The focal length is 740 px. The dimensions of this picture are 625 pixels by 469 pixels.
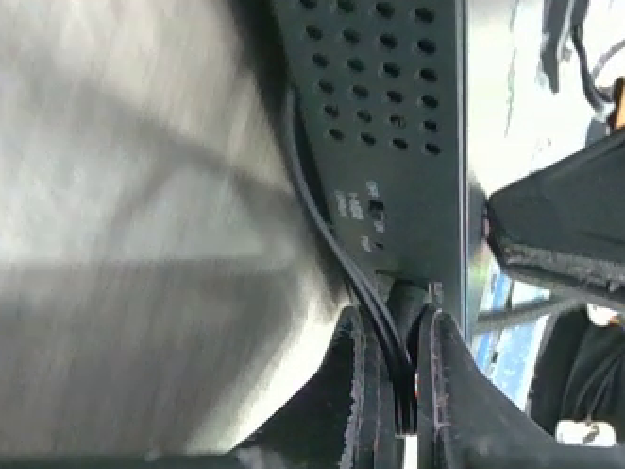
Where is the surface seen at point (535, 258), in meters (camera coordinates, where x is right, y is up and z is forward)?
(0.044, -0.005, 0.143)

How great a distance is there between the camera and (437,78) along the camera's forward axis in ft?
0.34

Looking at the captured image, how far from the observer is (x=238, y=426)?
0.14m

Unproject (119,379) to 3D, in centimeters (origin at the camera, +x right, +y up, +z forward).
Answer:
(-2.4, -1.8, 9.9)

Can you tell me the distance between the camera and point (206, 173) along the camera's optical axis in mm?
107

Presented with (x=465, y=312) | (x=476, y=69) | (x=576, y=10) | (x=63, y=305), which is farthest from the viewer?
(x=576, y=10)

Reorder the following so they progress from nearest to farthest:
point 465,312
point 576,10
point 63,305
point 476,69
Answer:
point 63,305 < point 476,69 < point 465,312 < point 576,10

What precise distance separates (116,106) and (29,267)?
0.02m

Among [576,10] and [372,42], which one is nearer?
[372,42]

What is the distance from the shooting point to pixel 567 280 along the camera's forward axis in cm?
14.5

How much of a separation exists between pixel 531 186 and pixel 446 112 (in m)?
0.05

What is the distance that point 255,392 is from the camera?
5.49 inches

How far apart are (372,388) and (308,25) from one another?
5.0cm

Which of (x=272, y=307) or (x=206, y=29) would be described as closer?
(x=206, y=29)

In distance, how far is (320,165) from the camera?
0.13 m

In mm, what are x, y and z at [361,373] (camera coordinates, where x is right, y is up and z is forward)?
(7, -20, 105)

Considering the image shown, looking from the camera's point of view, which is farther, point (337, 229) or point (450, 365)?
point (337, 229)

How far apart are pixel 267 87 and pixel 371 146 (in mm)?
19

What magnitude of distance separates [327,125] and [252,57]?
1.6 cm

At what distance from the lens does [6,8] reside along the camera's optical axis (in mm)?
70

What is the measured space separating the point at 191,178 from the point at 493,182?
2.87 inches

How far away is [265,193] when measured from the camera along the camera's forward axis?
0.12 metres

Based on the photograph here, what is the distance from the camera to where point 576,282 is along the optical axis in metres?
0.14
